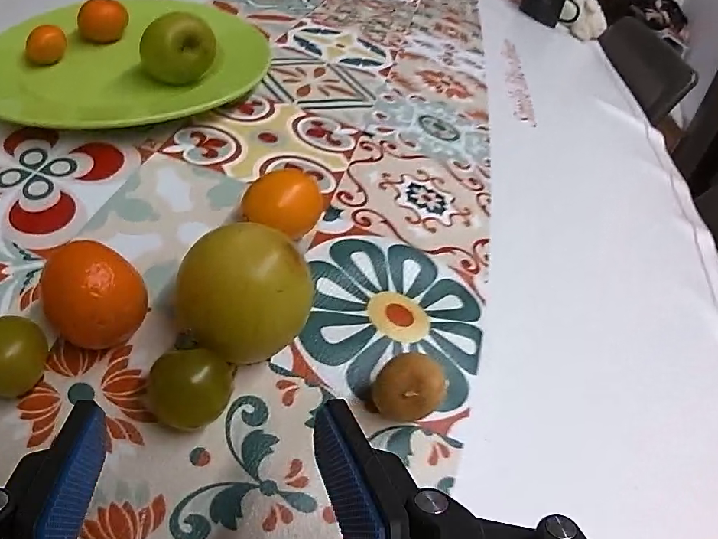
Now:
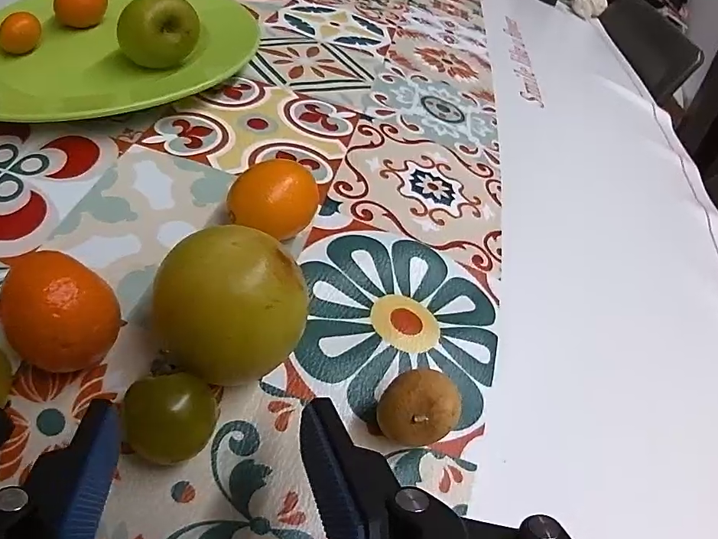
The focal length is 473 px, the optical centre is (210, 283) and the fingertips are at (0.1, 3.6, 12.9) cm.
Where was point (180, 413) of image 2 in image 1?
[200, 384]
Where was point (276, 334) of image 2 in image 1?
[285, 319]
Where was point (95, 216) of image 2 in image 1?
[120, 215]
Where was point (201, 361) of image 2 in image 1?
[219, 340]
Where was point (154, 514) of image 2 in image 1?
[173, 476]
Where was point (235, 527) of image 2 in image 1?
[247, 489]
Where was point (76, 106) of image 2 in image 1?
[101, 116]
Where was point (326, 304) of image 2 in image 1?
[327, 298]
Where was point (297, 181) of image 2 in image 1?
[303, 190]
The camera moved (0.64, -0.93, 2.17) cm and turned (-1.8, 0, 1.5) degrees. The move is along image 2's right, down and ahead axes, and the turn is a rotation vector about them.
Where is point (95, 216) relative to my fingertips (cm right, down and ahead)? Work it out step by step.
In image 1: (120, 215)
Lens distortion: too large to triangulate
Depth by eye ≈ 20.0 cm
Right of the camera ≈ -5.0 cm
Down from the camera ≈ -2.9 cm
Offset = (right, down, depth) − fingertips = (-5.0, -2.9, 20.0) − (0.1, 3.6, 12.9) = (-5.1, -6.5, 7.1) cm
Between the fingers? no
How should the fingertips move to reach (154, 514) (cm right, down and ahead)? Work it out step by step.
In image 1: (173, 476)
Lens distortion: too large to triangulate
Depth by eye ≈ 12.9 cm
Right of the camera ≈ -1.7 cm
Down from the camera ≈ 6.9 cm
Offset = (right, down, depth) − fingertips = (-1.7, 6.9, 12.9) − (0.1, 3.6, 12.9) = (-1.8, 3.3, 0.0) cm
Between the fingers? no
